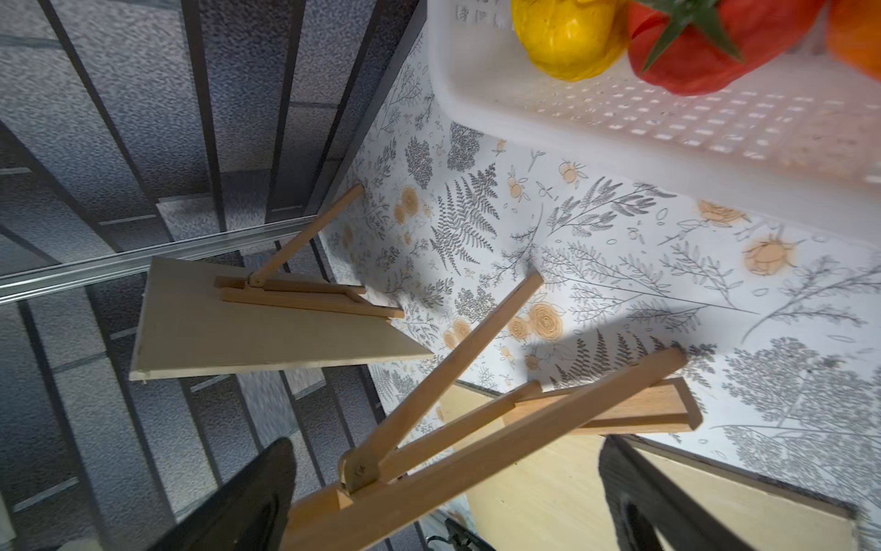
[request] how far away is the plywood board located at 200,335 from the camera in this shot
[reply] 297 millimetres
[request] Which gripper-frame move puts the fingers right at the wooden easel located at 359,509?
[reply] left: 40 millimetres, down: 64 millimetres, forward: 19 millimetres
[request] You're trying to reach the plywood board located at 200,335. Move left or right?
[reply] left
